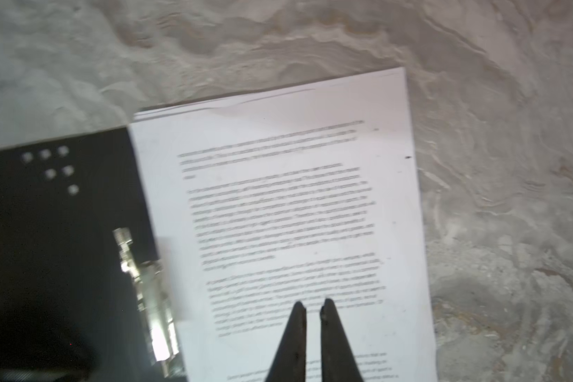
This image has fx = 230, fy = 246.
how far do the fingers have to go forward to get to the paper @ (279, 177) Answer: 10.8 cm
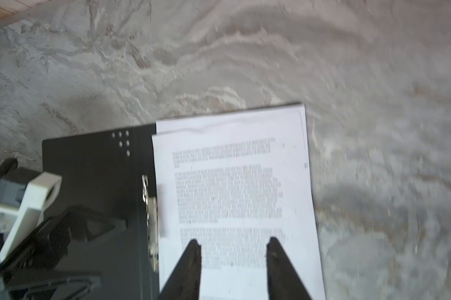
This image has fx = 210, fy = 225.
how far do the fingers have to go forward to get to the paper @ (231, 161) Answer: 16.7 cm
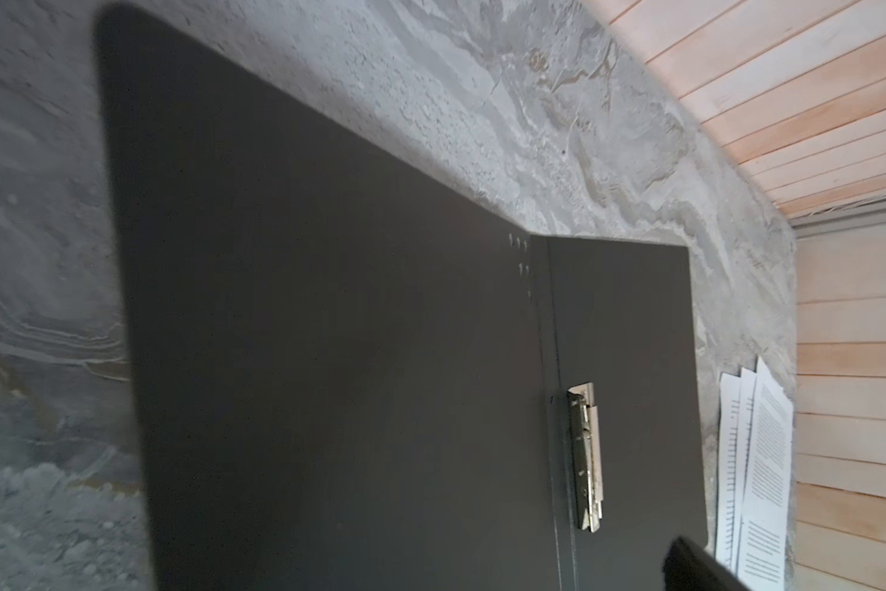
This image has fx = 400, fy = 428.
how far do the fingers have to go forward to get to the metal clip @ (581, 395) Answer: 18.2 cm
